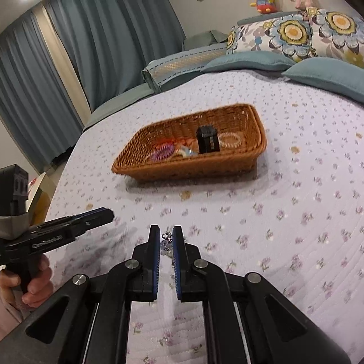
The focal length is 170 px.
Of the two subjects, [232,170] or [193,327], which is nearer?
[193,327]

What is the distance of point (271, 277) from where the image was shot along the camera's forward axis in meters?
0.14

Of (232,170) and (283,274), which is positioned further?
(232,170)

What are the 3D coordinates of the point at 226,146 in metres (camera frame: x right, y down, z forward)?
(0.088, -0.069, 0.327)

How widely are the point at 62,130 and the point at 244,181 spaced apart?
2.43 m

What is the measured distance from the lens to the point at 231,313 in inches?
1.88

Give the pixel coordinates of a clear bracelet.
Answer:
(230, 139)

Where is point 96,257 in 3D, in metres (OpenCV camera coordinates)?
(-0.134, 0.121, 0.231)

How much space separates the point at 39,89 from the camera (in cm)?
140.7

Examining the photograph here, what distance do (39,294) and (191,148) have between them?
0.38 m

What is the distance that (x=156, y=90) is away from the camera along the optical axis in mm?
1186

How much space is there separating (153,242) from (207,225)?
0.14 m

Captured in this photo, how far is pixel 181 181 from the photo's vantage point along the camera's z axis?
31.6 cm

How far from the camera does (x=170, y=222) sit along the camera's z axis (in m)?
0.25

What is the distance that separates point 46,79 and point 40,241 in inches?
97.47

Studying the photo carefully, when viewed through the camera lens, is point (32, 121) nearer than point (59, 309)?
No

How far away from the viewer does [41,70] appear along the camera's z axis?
1297 millimetres

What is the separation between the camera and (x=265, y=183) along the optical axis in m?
0.24
